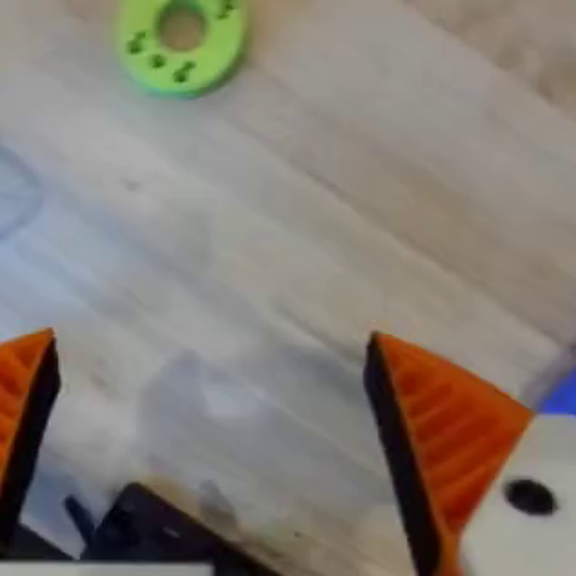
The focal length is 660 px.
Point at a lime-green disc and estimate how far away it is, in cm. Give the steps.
Pixel: (171, 71)
Edge pixels: (117, 48), (242, 48)
Apparent size = 242 - 117 = 125 px
Physical size ≈ 8.6 cm
Depth = focal length · physical size / apparent size = 660 · 8.6 / 125 = 45.4 cm
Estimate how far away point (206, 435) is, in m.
0.48
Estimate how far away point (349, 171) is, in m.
0.47
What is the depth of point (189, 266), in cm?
47.6
